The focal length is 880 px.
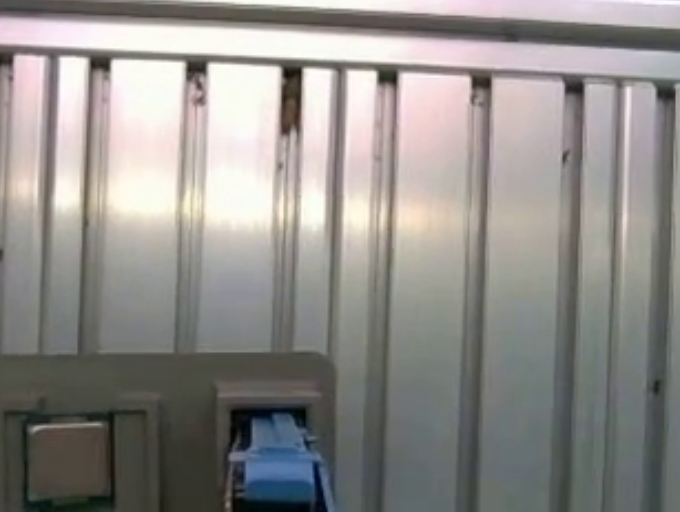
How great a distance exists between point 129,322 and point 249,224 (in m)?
0.06

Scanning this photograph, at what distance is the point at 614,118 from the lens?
0.39 meters

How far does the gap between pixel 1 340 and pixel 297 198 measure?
0.447 ft

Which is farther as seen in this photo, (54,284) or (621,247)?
(621,247)

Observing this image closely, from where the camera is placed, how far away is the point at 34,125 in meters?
0.36

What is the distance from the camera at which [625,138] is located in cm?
38.6

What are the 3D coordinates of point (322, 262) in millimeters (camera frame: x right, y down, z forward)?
(-8, 3, 368)

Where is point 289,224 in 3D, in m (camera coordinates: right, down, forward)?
(-0.022, -0.013, 0.371)

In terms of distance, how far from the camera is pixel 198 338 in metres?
0.36

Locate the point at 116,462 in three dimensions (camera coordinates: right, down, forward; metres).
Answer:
(-0.088, 0.081, 0.338)

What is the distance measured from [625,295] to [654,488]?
8.4 cm

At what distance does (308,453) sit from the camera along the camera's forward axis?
215 millimetres

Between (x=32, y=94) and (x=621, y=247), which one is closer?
(x=32, y=94)

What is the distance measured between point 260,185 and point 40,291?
10.1cm

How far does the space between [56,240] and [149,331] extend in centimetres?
5.4

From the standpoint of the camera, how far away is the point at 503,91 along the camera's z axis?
380mm

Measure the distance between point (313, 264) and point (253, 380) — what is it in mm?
54

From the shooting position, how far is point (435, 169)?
376 millimetres

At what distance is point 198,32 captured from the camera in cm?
36.8

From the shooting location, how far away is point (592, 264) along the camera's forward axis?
1.247 feet
